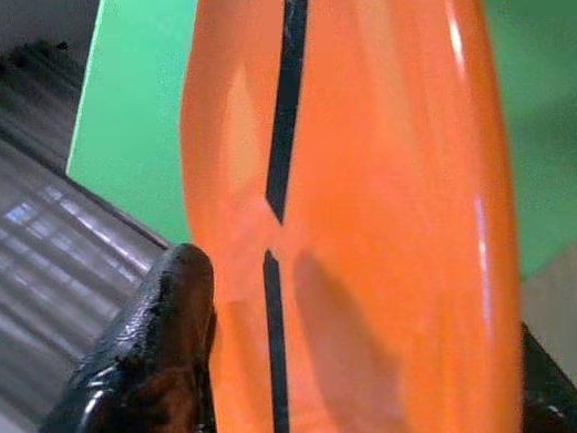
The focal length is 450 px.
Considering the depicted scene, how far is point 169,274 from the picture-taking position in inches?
3.23

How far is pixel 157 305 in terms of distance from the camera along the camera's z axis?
7.3 centimetres

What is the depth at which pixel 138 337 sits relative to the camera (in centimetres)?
6.6

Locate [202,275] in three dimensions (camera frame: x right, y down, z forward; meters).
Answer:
(-0.018, 0.012, 0.091)

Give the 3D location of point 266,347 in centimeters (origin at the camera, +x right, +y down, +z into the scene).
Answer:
(-0.6, 3.6, 12.3)

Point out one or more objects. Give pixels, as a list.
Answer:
- plate (351, 223)

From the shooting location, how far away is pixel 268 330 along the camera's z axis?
0.123 m

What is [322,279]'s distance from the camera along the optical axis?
0.104 meters

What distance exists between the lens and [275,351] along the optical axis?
11.9cm

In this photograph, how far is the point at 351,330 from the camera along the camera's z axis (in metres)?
0.090

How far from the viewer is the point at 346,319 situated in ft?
0.305
